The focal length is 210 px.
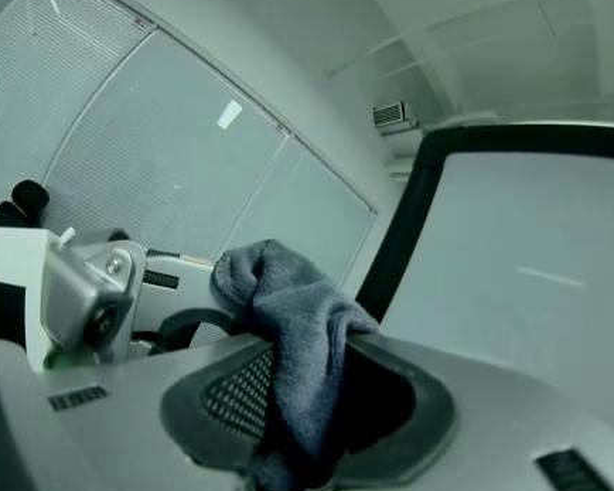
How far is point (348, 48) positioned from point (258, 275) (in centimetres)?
205.2

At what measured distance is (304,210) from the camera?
153.0cm

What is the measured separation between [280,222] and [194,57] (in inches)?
47.01

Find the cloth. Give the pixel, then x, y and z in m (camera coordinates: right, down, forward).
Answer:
[296, 347], at (-0.004, 0.041, 0.081)

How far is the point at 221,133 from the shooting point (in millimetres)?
1109

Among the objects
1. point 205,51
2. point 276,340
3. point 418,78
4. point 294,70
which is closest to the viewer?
point 276,340

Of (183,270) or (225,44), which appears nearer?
(183,270)

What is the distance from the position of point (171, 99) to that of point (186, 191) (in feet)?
1.76

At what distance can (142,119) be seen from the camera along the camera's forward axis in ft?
2.83

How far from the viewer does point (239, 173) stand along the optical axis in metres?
1.23

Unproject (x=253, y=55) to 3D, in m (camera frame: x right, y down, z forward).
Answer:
(-0.349, -1.203, 1.038)

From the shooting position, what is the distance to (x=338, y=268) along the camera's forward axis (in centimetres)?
183.7

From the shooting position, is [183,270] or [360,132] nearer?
[183,270]

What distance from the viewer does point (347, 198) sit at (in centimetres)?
172.0

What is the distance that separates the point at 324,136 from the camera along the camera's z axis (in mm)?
1455

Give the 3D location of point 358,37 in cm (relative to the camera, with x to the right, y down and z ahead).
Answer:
(44.2, -177.3, 130.7)

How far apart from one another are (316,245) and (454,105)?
183.9 centimetres

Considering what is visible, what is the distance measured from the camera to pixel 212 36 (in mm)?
877
